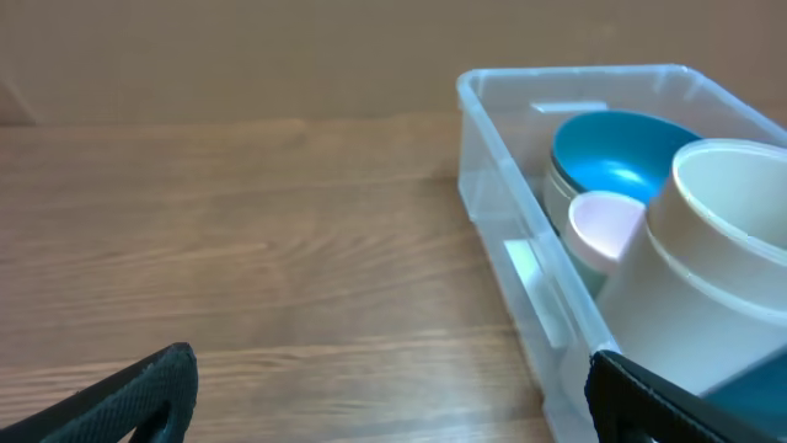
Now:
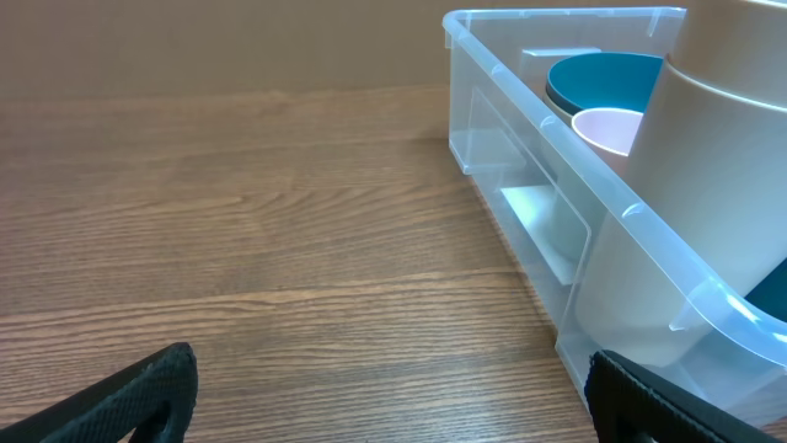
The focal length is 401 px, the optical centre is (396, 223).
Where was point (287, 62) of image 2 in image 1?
[305, 91]
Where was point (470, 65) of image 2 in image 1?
[480, 138]
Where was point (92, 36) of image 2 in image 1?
[122, 69]
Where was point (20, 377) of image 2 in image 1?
hidden
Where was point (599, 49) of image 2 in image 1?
[606, 105]
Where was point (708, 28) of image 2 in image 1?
[675, 219]
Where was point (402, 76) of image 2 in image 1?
[415, 104]
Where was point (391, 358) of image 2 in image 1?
[402, 415]
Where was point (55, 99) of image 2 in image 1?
[87, 124]
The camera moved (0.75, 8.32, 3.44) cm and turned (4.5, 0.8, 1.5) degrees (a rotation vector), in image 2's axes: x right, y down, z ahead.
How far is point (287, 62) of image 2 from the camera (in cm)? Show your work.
In image 1: (305, 91)
Lens distortion: small
With the camera's turn undone = (305, 91) rotated by (-4.5, -0.8, -1.5) degrees = (298, 127)
Parallax in y = 127 - 62 = 65 px
Pixels from centre = 127 - 223 = -96 px
Depth = (focal length * move down - pixels from centre * move ahead) / parallax = (401 * 8.32 - (-96) * 3.44) / 65 = (3336.32 - (-330.24)) / 65 = 3666.56 / 65 = 56.4 cm
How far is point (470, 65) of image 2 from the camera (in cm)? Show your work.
In image 1: (480, 138)
Lens distortion: small
With the camera's turn undone = (480, 138) rotated by (-4.5, -0.8, -1.5) degrees = (471, 169)
Parallax in y = 169 - 65 = 104 px
Pixels from centre = 169 - 223 = -54 px
Depth = (focal length * move down - pixels from centre * move ahead) / parallax = (401 * 8.32 - (-54) * 3.44) / 104 = (3336.32 - (-185.76)) / 104 = 3522.08 / 104 = 33.9 cm
